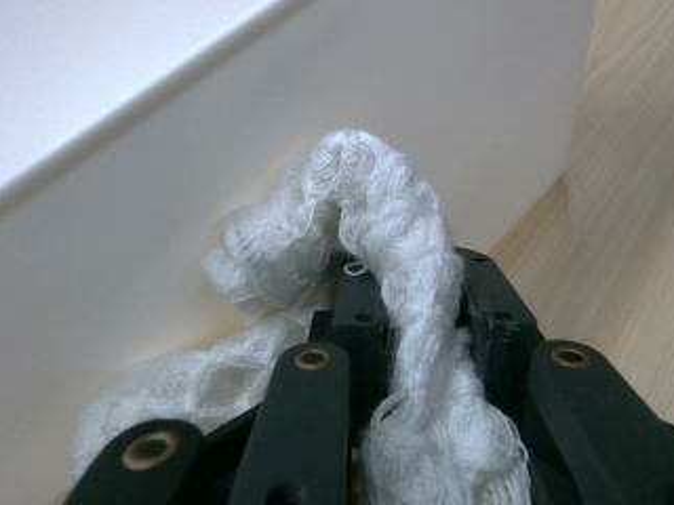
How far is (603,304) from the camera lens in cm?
17.4

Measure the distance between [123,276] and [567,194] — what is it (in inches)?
7.64

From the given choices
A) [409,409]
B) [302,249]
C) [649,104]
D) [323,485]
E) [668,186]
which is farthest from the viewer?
[649,104]

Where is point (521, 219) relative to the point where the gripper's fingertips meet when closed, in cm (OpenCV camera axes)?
(6.7, -2.3, 9.6)

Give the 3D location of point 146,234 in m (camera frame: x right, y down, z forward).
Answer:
(-0.033, -0.003, 0.083)

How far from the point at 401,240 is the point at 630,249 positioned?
14.7 centimetres

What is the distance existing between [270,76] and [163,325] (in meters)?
0.052

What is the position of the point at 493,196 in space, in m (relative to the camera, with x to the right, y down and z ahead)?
(0.064, -0.023, 0.182)

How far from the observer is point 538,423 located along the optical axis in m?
0.066

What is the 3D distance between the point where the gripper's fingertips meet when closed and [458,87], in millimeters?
58

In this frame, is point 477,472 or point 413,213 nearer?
point 477,472

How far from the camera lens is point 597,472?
4.8cm

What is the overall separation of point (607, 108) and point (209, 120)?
22.5cm

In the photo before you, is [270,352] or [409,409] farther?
[270,352]

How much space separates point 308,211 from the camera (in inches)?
3.51

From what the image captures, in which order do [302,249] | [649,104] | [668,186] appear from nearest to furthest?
[302,249], [668,186], [649,104]

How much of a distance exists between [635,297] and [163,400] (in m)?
0.173

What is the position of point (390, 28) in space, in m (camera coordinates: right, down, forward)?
(0.011, -0.045, 0.091)

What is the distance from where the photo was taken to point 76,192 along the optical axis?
0.072 meters

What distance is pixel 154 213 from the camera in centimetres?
8.2

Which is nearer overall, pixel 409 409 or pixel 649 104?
pixel 409 409

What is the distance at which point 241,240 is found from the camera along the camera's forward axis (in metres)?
0.090

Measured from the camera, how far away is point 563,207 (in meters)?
0.204

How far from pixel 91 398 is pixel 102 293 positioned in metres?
0.023

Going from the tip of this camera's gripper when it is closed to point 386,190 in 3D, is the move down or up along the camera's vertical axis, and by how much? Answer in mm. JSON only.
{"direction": "up", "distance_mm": 19}

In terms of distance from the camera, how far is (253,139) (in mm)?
86

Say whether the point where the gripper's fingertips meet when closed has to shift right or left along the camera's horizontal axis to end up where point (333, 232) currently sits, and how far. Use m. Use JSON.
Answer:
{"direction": "left", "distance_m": 0.020}
